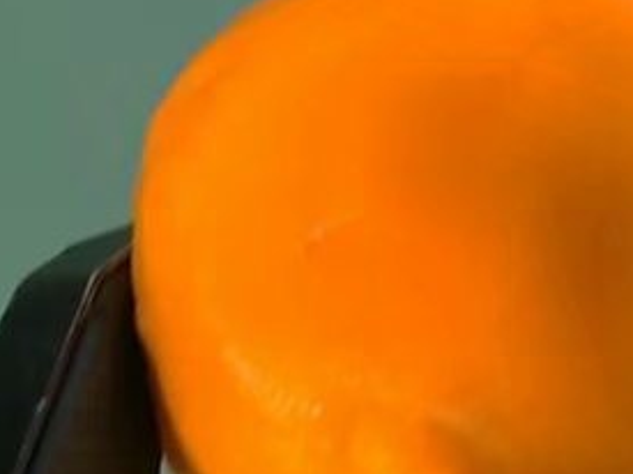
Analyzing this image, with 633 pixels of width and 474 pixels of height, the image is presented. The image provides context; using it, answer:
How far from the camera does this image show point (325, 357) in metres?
0.065

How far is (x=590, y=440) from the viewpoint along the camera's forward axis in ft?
0.209

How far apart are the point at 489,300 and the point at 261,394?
0.018 m

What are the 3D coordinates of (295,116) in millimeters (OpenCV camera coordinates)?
(-2, -10, 71)

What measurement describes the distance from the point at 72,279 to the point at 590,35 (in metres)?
0.047

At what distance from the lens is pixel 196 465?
0.073 m

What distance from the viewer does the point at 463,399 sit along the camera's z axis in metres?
0.063

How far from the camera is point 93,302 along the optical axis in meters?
0.073

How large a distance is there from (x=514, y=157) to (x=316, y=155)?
0.015 meters

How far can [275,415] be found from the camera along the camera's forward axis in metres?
0.066

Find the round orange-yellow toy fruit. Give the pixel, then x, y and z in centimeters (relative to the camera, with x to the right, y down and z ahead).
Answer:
(477, 288), at (1.2, 0.4, 6.6)

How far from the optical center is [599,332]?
0.066 metres

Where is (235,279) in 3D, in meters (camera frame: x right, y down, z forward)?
(-0.006, 0.003, 0.068)

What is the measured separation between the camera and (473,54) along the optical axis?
71mm
